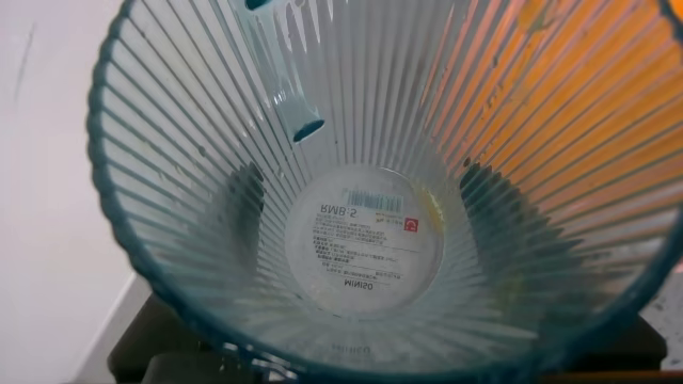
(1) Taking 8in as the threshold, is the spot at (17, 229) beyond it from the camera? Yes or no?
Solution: Yes
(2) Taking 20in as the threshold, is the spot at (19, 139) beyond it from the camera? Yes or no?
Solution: No
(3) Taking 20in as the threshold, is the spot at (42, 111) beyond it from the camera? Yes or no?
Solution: No
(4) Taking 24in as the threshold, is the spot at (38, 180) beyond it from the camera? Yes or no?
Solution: No
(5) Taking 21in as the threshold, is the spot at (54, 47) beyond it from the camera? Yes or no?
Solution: No
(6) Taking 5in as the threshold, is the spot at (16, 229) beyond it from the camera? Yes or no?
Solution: Yes
